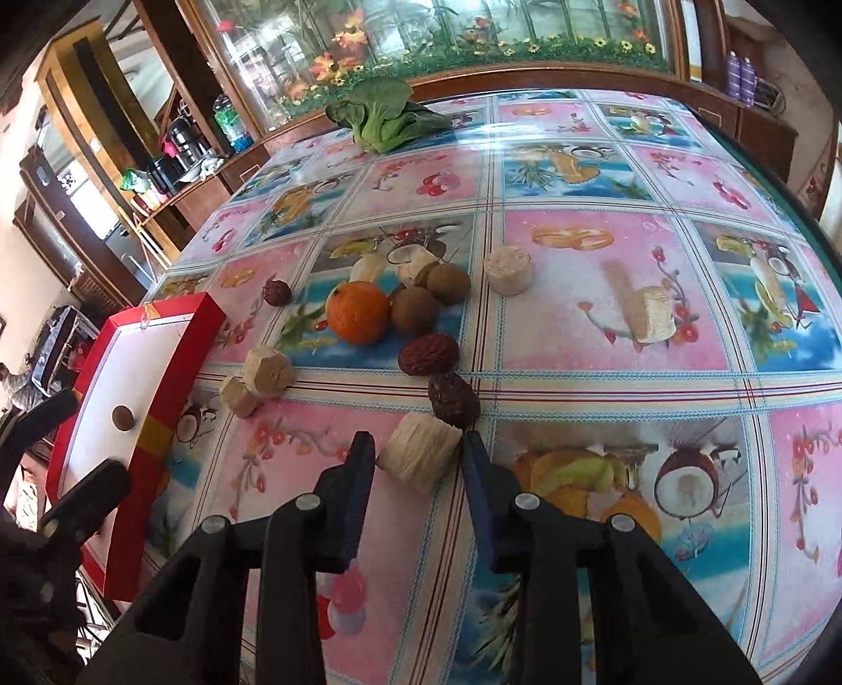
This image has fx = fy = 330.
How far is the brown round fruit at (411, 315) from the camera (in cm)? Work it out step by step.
Real size ≈ 2.5 cm
Opposite edges: (407, 335), (419, 287)
Size in the image = √((419 - 407)² + (335 - 287)²) = 49 px
Distance = focal length × real size / size in the image = 330 × 2.5 / 49 = 16.8 cm
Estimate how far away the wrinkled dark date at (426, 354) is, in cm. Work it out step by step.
Real size ≈ 2.8 cm
Opposite edges: (398, 359), (459, 349)
Size in the image = √((459 - 398)² + (359 - 349)²) = 62 px
Distance = focal length × real size / size in the image = 330 × 2.8 / 62 = 14.9 cm
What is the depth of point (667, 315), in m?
0.11
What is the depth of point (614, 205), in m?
0.18
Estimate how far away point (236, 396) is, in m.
0.16
